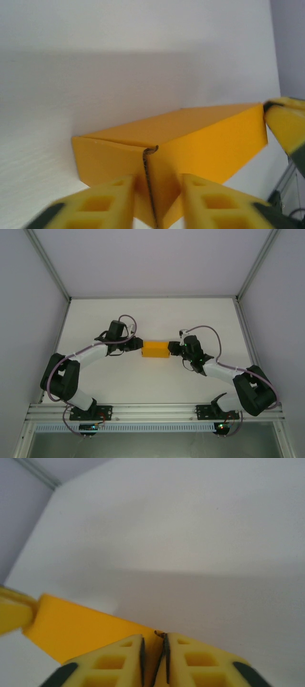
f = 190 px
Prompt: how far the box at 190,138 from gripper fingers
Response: 3.2 cm

